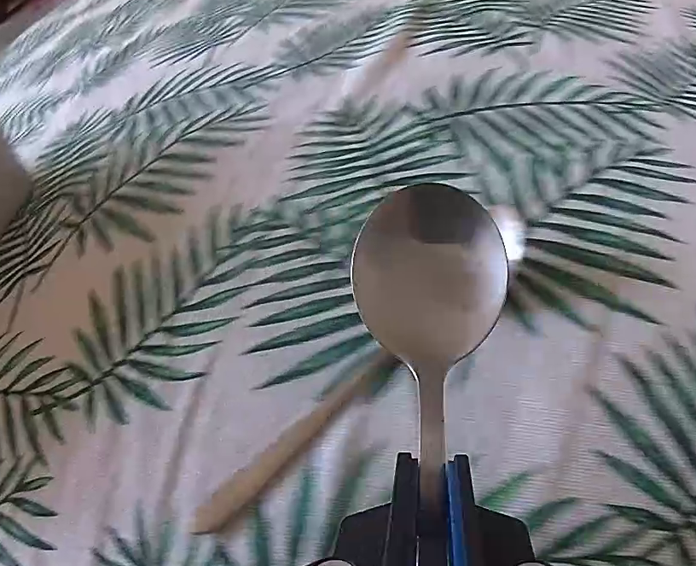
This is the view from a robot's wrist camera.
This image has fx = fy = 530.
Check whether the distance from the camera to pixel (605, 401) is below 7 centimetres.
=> No.
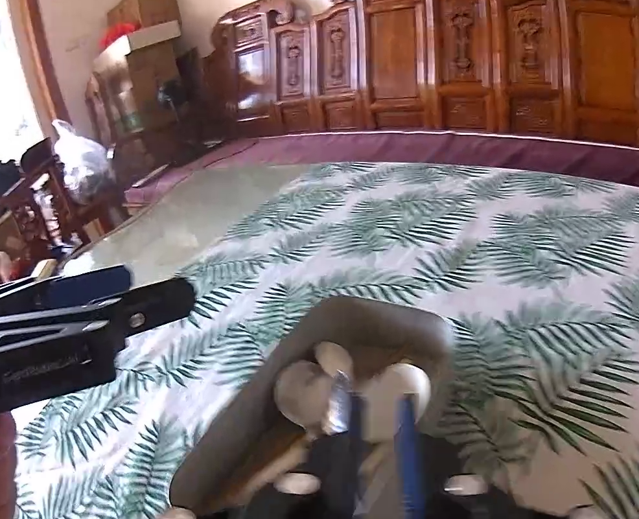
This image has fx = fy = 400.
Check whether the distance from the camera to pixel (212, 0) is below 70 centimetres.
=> No.
